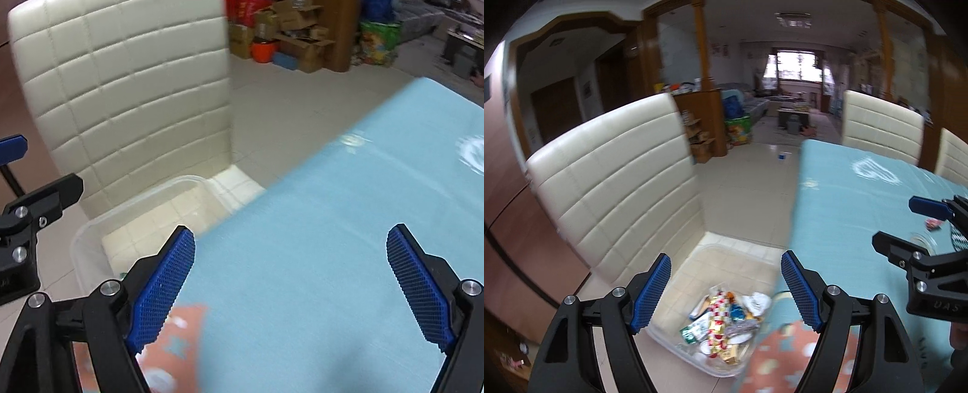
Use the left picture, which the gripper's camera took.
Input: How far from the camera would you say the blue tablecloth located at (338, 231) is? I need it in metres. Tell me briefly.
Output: I'd say 0.24m.
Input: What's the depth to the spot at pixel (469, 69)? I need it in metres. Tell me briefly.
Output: Its depth is about 1.99m.
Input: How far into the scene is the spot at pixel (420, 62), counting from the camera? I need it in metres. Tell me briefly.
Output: 2.25m, roughly.
